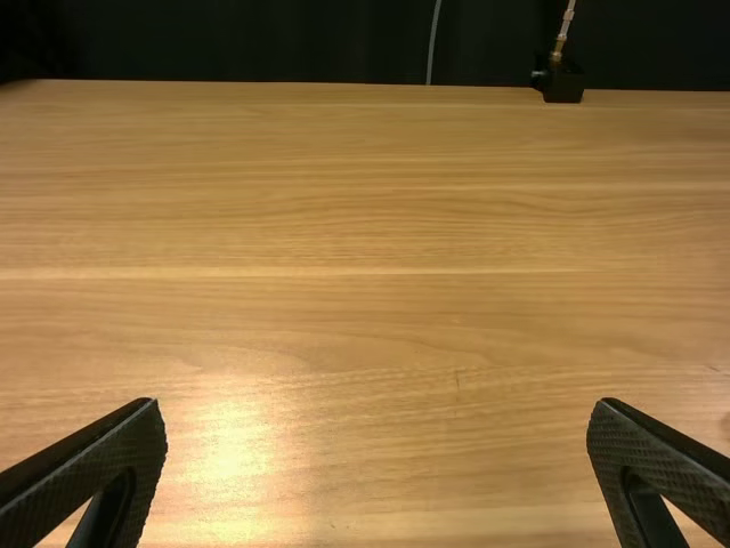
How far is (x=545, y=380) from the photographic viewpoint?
249 mm

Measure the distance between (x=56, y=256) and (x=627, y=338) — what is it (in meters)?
0.386

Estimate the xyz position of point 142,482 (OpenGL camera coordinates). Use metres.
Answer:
(-0.037, -0.035, -0.073)

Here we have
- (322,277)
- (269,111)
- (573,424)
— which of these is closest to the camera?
(573,424)

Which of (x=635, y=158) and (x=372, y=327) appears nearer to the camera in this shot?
(x=372, y=327)

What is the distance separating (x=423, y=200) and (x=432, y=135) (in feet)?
0.410

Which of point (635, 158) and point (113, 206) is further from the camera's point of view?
point (635, 158)

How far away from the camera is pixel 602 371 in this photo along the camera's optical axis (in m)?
0.255

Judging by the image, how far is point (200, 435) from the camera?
219 mm

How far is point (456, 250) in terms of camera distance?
1.087 feet

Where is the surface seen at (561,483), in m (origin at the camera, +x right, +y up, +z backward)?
(0.090, -0.099, -0.207)

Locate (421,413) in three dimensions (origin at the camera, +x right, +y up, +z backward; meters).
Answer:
(0.027, -0.074, -0.232)

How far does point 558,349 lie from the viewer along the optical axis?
26.6 centimetres

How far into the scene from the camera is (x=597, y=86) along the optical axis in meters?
0.609

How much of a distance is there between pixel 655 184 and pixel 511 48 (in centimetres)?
27.1

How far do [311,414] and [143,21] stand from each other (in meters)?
0.545

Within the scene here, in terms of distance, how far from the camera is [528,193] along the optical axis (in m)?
0.393

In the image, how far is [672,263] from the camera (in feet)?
1.082

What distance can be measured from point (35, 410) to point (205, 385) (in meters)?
0.084

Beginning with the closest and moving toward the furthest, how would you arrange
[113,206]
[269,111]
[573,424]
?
[573,424]
[113,206]
[269,111]

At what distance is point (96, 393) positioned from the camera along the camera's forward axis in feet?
0.766

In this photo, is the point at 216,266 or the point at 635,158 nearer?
the point at 216,266
